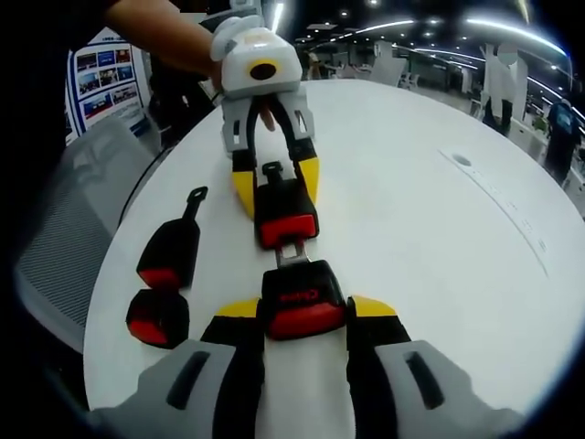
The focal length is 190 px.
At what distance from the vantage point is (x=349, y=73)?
12.824 feet

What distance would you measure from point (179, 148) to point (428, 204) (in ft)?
1.88

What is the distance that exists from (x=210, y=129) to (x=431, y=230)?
2.054ft

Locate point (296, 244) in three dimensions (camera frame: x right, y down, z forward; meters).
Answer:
(-0.002, 0.023, 0.158)

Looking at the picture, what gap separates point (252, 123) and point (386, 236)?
174 millimetres

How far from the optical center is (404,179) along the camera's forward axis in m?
0.22

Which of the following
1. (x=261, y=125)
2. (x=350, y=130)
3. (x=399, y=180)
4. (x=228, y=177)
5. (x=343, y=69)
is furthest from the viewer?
(x=343, y=69)

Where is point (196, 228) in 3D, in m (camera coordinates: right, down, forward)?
(-0.109, 0.013, 0.186)

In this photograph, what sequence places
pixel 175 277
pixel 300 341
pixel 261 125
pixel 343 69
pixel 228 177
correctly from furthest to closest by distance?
pixel 343 69
pixel 261 125
pixel 228 177
pixel 175 277
pixel 300 341

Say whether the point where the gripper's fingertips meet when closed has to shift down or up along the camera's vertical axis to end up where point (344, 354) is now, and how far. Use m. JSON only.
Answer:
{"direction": "down", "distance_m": 0.027}

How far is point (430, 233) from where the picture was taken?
0.16m

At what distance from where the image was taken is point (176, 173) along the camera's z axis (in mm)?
319

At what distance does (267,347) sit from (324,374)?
0.136 feet

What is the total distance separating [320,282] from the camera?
115 mm

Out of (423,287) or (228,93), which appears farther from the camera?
(228,93)

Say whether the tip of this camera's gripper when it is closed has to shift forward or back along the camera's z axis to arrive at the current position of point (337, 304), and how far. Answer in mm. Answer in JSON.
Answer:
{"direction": "back", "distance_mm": 23}

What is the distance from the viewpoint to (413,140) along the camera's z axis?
1.035ft

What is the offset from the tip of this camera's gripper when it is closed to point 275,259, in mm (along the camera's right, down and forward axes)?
(-23, -26, 32)

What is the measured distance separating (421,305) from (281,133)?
38.0 centimetres

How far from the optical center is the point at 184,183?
0.924ft

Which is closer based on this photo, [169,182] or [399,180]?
[399,180]

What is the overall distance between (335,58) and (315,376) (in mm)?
6032

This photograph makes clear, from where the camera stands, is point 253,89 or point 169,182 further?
point 169,182

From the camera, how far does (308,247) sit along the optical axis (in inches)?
6.50

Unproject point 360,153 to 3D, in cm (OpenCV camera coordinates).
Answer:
(9.7, -9.9, 28.2)

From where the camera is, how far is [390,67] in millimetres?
1095

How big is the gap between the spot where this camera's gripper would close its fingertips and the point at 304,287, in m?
0.02
